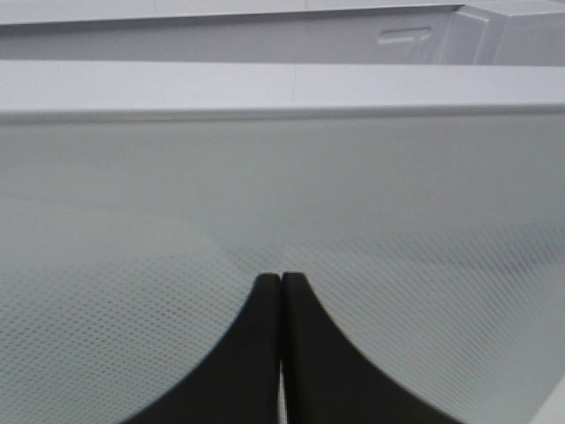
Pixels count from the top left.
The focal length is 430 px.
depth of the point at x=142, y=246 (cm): 11.2
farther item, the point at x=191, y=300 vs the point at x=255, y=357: point at x=191, y=300
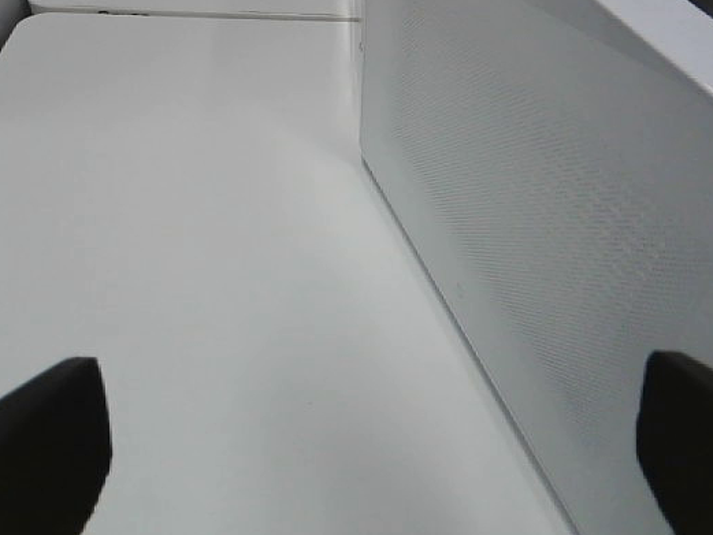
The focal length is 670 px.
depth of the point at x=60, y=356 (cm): 42.2
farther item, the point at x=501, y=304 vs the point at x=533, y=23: point at x=501, y=304
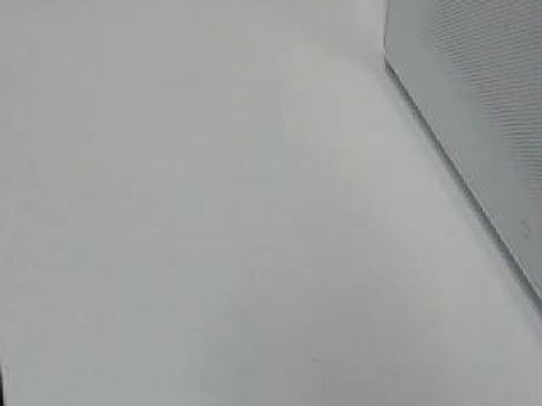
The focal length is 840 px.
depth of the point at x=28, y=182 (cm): 46.4
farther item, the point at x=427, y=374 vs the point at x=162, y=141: point at x=162, y=141
